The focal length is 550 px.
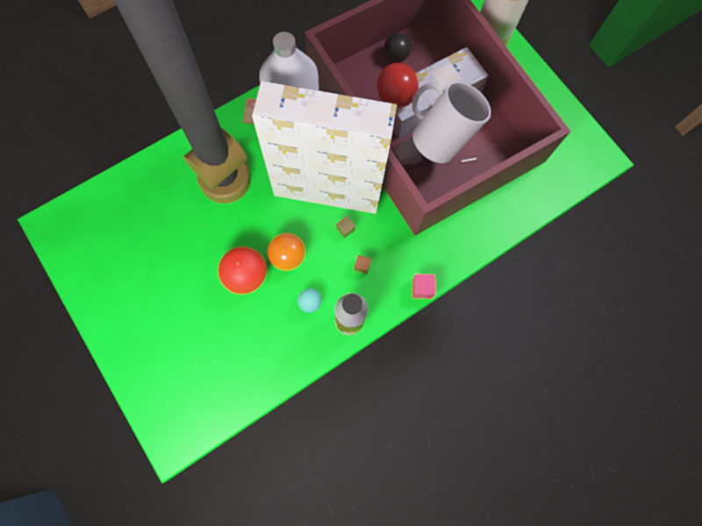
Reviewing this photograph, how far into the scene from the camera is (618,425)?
5.763ft

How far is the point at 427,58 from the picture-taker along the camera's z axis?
3.644 feet

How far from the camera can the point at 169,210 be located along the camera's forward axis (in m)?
1.011

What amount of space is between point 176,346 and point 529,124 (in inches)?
29.72

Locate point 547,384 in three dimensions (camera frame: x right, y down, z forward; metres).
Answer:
(0.639, 0.396, 1.785)

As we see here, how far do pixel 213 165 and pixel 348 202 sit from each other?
0.246 meters

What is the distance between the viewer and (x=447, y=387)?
1774 millimetres

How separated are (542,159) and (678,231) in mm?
1225

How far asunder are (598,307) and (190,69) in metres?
1.623

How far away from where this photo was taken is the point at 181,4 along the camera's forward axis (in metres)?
2.135

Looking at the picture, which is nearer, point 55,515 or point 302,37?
point 55,515

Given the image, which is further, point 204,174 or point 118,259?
point 118,259

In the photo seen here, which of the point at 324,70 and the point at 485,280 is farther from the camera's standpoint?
the point at 485,280

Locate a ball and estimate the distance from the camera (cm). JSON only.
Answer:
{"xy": [309, 300], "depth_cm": 93.2}

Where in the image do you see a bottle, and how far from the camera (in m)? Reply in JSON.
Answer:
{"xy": [350, 313], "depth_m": 0.814}

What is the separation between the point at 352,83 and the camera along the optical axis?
3.576 ft

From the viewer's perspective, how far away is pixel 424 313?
1836 millimetres

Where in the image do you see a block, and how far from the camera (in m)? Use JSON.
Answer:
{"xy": [362, 264], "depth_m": 0.967}

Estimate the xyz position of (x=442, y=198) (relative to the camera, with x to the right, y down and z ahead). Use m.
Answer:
(0.151, -0.106, 0.904)

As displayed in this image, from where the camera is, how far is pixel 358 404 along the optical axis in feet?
5.747
